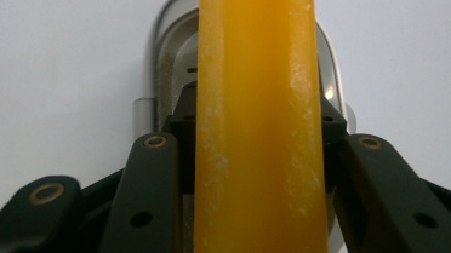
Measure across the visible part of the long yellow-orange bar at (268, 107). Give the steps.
Physical size ≈ 3.4 cm
Opposite edges: (198, 107), (319, 107)
Size in pixels = 319 − 198 = 121 px
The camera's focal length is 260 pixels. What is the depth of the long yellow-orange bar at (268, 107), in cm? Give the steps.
Depth = focal length × physical size / size in pixels = 260 × 3.4 / 121 = 7.3 cm
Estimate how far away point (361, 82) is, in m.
0.186
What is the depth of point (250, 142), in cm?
7.1
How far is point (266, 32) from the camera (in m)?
0.074
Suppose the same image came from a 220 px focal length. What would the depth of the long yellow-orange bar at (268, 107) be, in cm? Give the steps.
Depth = focal length × physical size / size in pixels = 220 × 3.4 / 121 = 6.2 cm
